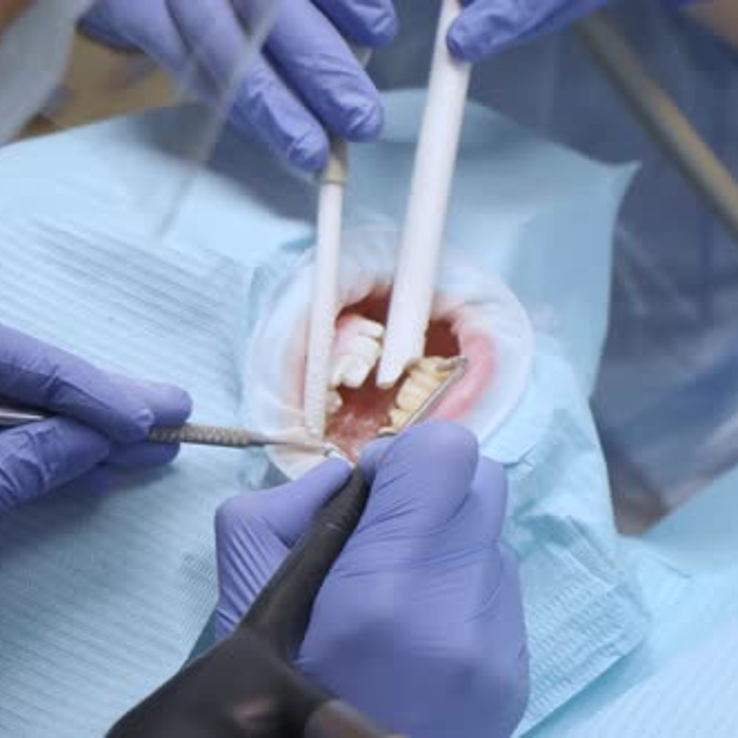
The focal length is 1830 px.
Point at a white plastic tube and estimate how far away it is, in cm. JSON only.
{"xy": [325, 285], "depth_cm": 60.7}
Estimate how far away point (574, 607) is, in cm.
59.2
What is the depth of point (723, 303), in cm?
84.2
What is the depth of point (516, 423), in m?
0.602
